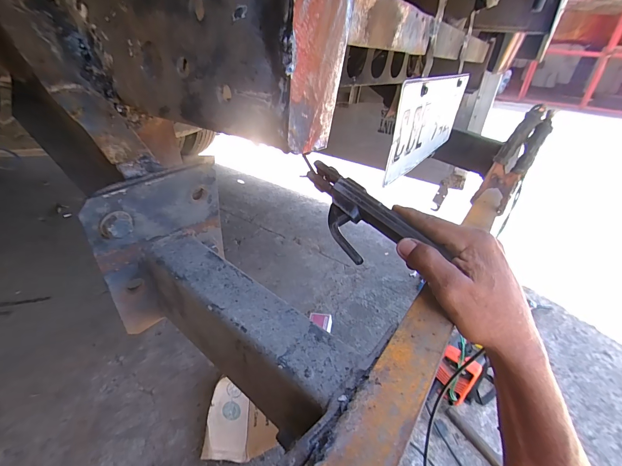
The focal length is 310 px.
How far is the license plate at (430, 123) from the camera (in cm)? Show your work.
Edge pixels: (467, 74), (382, 186)
Physical span ≈ 23.8 cm
Span in pixels = √((467 - 382)² + (186 - 74)²) = 141 px
Depth = focal length · physical span / span in pixels = 310 · 23.8 / 141 = 52.3 cm
